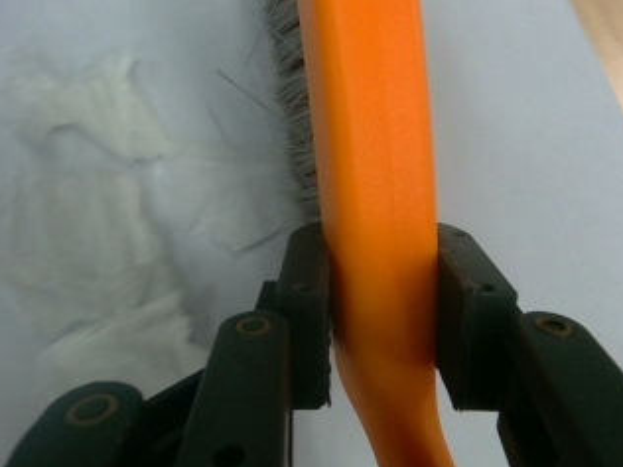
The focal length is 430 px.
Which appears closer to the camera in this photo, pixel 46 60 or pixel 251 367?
pixel 251 367

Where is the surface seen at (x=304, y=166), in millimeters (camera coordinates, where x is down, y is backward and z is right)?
(-23, -146, -2)

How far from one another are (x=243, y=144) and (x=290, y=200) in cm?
2.5

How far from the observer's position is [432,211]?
87 mm

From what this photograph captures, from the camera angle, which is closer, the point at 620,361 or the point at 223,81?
the point at 223,81

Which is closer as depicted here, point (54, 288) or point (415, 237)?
point (415, 237)

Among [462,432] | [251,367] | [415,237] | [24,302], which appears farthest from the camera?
[462,432]

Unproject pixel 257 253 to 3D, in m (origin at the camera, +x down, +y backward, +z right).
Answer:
(0.007, -0.145, -0.018)

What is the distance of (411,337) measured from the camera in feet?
0.291

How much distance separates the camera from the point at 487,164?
16.8 cm

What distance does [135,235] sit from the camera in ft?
0.452

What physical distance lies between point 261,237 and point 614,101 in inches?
6.70

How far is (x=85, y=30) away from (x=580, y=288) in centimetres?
20.9

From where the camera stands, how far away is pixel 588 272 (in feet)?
0.579

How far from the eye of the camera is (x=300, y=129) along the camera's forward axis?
0.144m

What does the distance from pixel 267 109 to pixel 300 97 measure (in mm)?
18

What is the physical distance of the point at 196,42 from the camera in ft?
0.480

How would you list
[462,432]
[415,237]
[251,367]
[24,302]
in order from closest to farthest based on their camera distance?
1. [251,367]
2. [415,237]
3. [24,302]
4. [462,432]

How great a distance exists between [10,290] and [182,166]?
6.2 cm

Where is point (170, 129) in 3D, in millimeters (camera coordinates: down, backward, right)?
(-34, -142, -46)

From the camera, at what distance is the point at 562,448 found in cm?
5.1

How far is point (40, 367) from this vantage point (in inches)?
5.18

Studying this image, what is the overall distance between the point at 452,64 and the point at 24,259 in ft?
0.536
